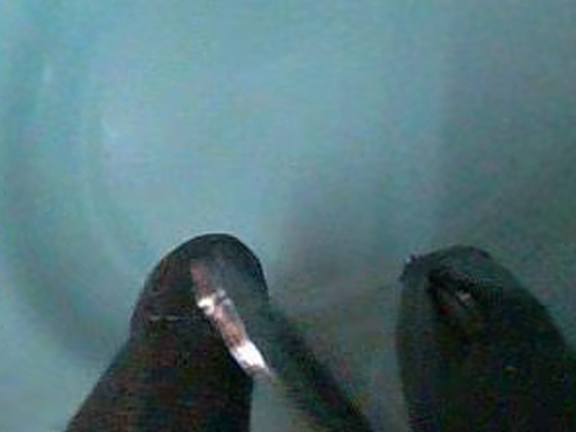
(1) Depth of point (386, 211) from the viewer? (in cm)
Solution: 13.7
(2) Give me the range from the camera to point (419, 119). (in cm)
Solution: 14.0
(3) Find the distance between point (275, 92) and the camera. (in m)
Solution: 0.168
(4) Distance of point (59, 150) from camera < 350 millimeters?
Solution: Yep
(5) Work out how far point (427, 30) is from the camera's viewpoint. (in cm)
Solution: 14.5
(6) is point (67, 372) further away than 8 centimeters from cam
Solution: Yep
